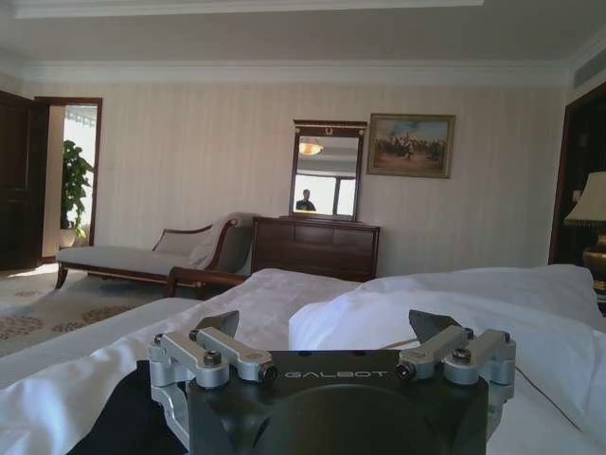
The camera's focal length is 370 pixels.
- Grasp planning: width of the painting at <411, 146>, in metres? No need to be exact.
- about 0.78 m
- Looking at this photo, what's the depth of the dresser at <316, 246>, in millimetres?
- about 3338 mm
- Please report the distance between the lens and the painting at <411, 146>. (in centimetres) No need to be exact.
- about 361 cm
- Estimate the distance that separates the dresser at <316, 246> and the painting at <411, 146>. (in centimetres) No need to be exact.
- about 136 cm
